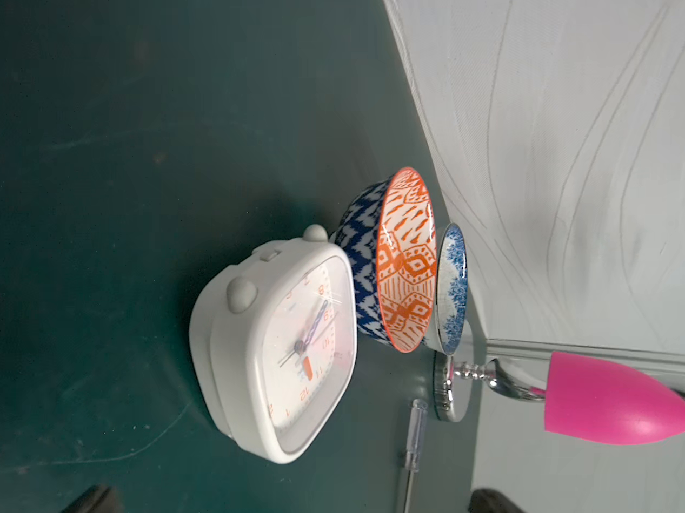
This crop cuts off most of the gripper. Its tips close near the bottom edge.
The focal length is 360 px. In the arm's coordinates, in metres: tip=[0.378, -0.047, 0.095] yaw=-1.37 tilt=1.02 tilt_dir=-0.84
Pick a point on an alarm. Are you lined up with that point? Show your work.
Alarm: at (272, 333)
Going straight down, the gripper lands at: (125, 439)
Gap right in the image ≈ 0.043 m
Gap up in the image ≈ 0.038 m
Image right, in the arm's axes = (cos(yaw), sin(yaw)) = (cos(-1.37), sin(-1.37)) = (0.199, -0.980)
Image up, in the arm's axes = (-sin(yaw), cos(yaw)) = (0.980, 0.199)
Move = gap right * image right + gap up * image up = 0.043 * (0.199, -0.980) + 0.038 * (0.980, 0.199) = (0.046, -0.035) m
Goal = tip + move = (0.378, -0.047) + (0.046, -0.035) = (0.424, -0.082) m
Length of the move = sqrt(0.046^2 + (-0.035)^2) = 0.058 m
Lined up (within 0.02 m)? 0.058 >= 0.02, so no
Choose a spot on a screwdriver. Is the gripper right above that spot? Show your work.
Screwdriver: at (419, 410)
Going straight down, the gripper lands at: (125, 439)
Gap right in the image ≈ 0.354 m
Gap up in the image ≈ -0.073 m (as if seen from straight overhead; perspective puts the point's pixel above the landing spot)
Image right, in the arm's axes = (cos(yaw), sin(yaw)) = (cos(-1.37), sin(-1.37)) = (0.199, -0.980)
Image up, in the arm's axes = (-sin(yaw), cos(yaw)) = (0.980, 0.199)
Move = gap right * image right + gap up * image up = 0.354 * (0.199, -0.980) + (-0.073) * (0.980, 0.199) = (-0.001, -0.361) m
Goal = tip + move = (0.378, -0.047) + (-0.001, -0.361) = (0.377, -0.408) m
Length of the move = sqrt((-0.001)^2 + (-0.361)^2) = 0.361 m
Lined up (within 0.02 m)? 0.361 >= 0.02, so no
